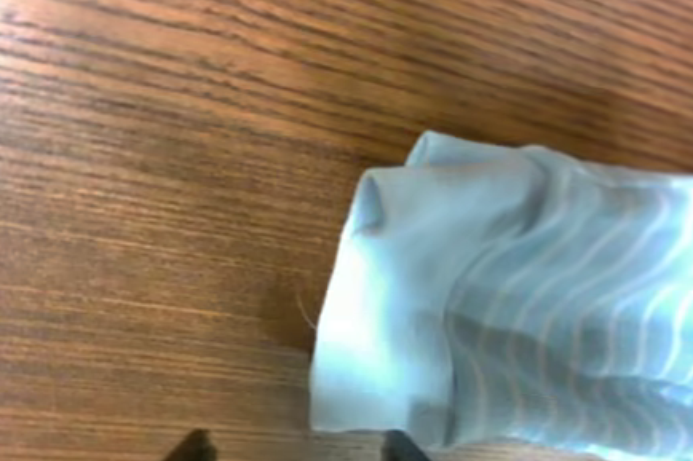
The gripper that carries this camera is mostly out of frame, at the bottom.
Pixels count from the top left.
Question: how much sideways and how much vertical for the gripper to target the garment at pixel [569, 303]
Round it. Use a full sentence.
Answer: Aligning the claw with the garment in the tool frame takes 7 cm to the right and 1 cm up.

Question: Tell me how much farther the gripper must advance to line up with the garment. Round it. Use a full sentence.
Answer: Measured along the approach axis, the fingertips are short of the garment by 4 cm.

